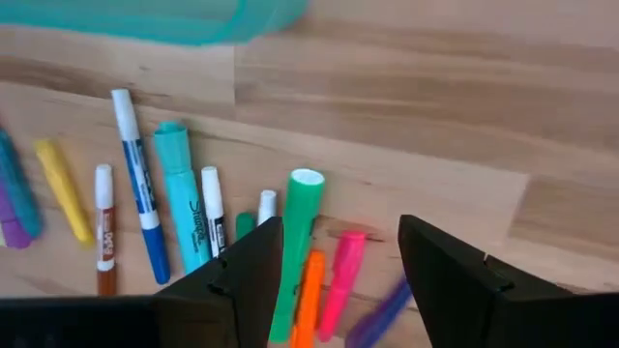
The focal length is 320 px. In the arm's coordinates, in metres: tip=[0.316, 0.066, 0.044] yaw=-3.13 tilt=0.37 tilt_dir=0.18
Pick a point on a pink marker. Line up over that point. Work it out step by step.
Pink marker: at (338, 283)
Where the gripper would land: (375, 170)
Gap right in the image ~ -0.014 m
Gap up in the image ~ -0.068 m
Image right, in the arm's axes = (cos(yaw), sin(yaw)) = (cos(-3.13), sin(-3.13)) = (-1.000, -0.012)
Image up, in the arm's axes = (-sin(yaw), cos(yaw)) = (0.012, -1.000)
Move = gap right * image right + gap up * image up = -0.014 * (-1.000, -0.012) + (-0.068) * (0.012, -1.000) = (0.013, 0.068) m
Goal = tip + move = (0.316, 0.066) + (0.013, 0.068) = (0.329, 0.134) m
Length of the move = sqrt(0.013**2 + 0.068**2) = 0.069 m
Lined up before moving (within 0.02 m)? 0.069 >= 0.02, so no
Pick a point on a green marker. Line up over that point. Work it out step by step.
Green marker: at (292, 260)
Where the gripper would land: (375, 170)
Gap right in the image ~ -0.039 m
Gap up in the image ~ -0.053 m
Image right, in the arm's axes = (cos(yaw), sin(yaw)) = (cos(-3.13), sin(-3.13)) = (-1.000, -0.012)
Image up, in the arm's axes = (-sin(yaw), cos(yaw)) = (0.012, -1.000)
Move = gap right * image right + gap up * image up = -0.039 * (-1.000, -0.012) + (-0.053) * (0.012, -1.000) = (0.038, 0.053) m
Goal = tip + move = (0.316, 0.066) + (0.038, 0.053) = (0.354, 0.119) m
Length of the move = sqrt(0.038**2 + 0.053**2) = 0.065 m
Lined up before moving (within 0.02 m)? 0.065 >= 0.02, so no
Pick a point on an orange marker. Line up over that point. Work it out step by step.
Orange marker: at (308, 304)
Where the gripper would land: (375, 170)
Gap right in the image ~ -0.031 m
Gap up in the image ~ -0.088 m
Image right, in the arm's axes = (cos(yaw), sin(yaw)) = (cos(-3.13), sin(-3.13)) = (-1.000, -0.012)
Image up, in the arm's axes = (-sin(yaw), cos(yaw)) = (0.012, -1.000)
Move = gap right * image right + gap up * image up = -0.031 * (-1.000, -0.012) + (-0.088) * (0.012, -1.000) = (0.030, 0.088) m
Goal = tip + move = (0.316, 0.066) + (0.030, 0.088) = (0.346, 0.154) m
Length of the move = sqrt(0.030**2 + 0.088**2) = 0.093 m
Lined up before moving (within 0.02 m)? 0.093 >= 0.02, so no
